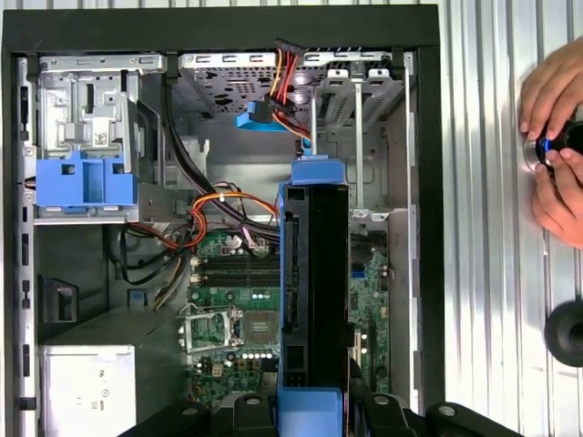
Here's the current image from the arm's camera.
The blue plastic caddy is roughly 4 cm across.
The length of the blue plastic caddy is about 8 cm.
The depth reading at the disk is 13 cm.
